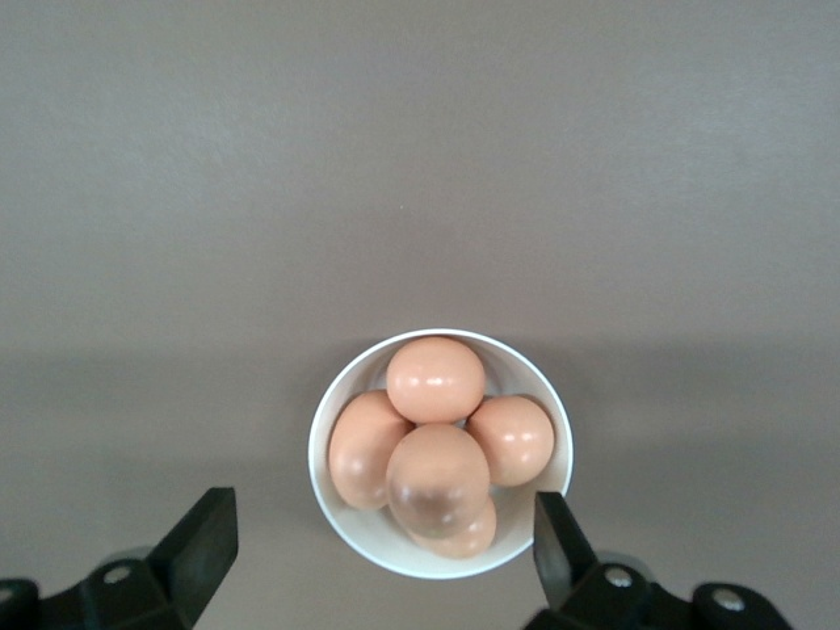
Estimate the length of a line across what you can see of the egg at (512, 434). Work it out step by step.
True size ≈ 3.8 cm
Endpoints: (494, 398), (534, 476)
Size in the image = √((534 - 494)² + (476 - 398)²) = 88 px
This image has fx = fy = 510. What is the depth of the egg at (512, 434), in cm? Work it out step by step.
Distance = focal length · true size / size in the image = 510 · 3.8 / 88 = 22.0 cm
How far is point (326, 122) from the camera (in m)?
0.251
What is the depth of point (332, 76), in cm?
24.8
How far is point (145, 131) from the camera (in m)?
0.252
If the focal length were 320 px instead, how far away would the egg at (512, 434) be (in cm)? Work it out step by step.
Distance = focal length · true size / size in the image = 320 · 3.8 / 88 = 13.8 cm
